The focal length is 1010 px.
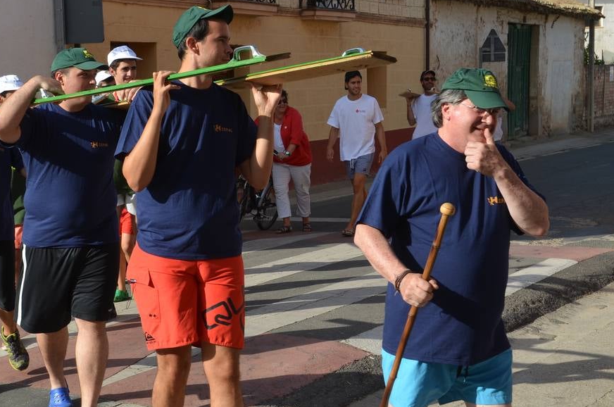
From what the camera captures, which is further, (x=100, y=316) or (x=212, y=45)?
(x=100, y=316)

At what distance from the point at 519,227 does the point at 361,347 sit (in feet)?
9.61

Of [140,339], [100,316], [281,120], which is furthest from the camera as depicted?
[281,120]

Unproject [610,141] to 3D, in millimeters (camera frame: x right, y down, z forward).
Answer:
(8135, -1687, 27606)

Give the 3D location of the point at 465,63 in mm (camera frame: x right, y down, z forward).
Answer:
(3801, -3355, 24316)

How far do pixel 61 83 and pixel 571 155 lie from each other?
18.9m

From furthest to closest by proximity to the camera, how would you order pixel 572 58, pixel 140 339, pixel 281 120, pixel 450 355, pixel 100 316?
pixel 572 58 → pixel 281 120 → pixel 140 339 → pixel 100 316 → pixel 450 355

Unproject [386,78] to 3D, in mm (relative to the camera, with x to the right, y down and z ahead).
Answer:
(1608, -2519, 20339)

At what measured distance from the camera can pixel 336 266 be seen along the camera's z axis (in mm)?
9309

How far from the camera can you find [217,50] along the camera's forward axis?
3972mm

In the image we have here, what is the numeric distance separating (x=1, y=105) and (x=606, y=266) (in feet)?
20.3

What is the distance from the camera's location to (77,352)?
15.6 ft

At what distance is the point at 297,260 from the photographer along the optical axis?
972 centimetres

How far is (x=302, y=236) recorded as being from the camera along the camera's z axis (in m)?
11.5

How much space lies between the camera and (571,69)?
30931 millimetres

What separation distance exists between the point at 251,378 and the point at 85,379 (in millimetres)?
1252

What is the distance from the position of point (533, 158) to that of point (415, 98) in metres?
10.5

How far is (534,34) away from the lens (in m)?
28.6

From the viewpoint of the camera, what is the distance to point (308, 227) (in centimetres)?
1189

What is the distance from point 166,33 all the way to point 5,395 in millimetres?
9259

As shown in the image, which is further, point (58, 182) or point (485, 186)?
point (58, 182)

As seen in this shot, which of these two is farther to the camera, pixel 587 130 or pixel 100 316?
pixel 587 130

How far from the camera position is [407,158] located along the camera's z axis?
140 inches
